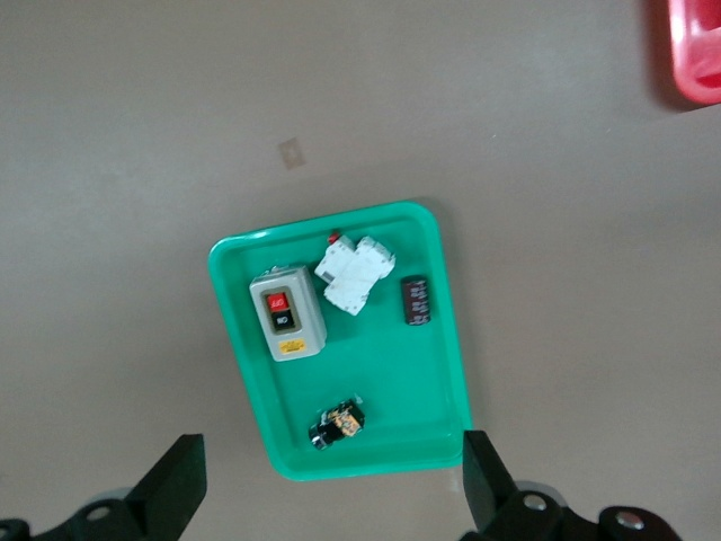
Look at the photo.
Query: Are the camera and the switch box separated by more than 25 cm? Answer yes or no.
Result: yes
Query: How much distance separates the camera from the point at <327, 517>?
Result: around 62.0 cm
